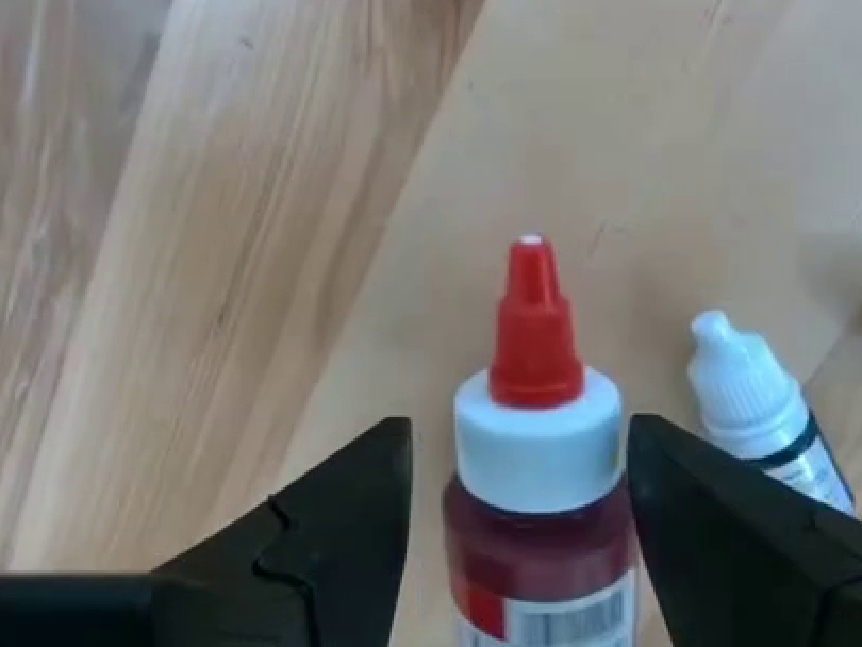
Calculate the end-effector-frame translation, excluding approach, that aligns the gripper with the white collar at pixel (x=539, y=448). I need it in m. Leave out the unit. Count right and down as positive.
[+0.001, -0.005]
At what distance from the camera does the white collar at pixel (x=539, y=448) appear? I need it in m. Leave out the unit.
0.100
